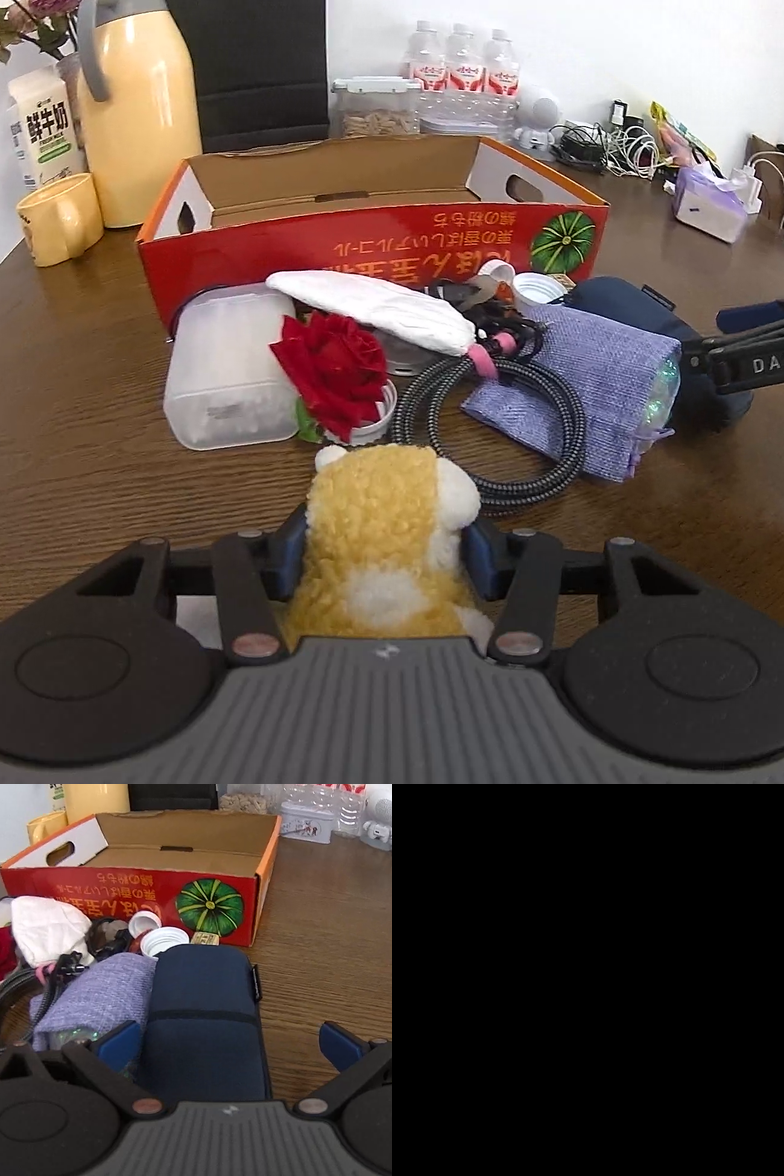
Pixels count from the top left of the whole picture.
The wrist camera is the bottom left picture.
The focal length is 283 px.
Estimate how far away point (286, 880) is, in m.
0.36
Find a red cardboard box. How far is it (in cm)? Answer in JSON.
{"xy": [140, 895], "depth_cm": 23.7}
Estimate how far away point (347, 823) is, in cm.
53.4
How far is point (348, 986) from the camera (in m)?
0.22
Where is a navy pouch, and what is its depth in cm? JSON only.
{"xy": [205, 1009], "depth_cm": 16.4}
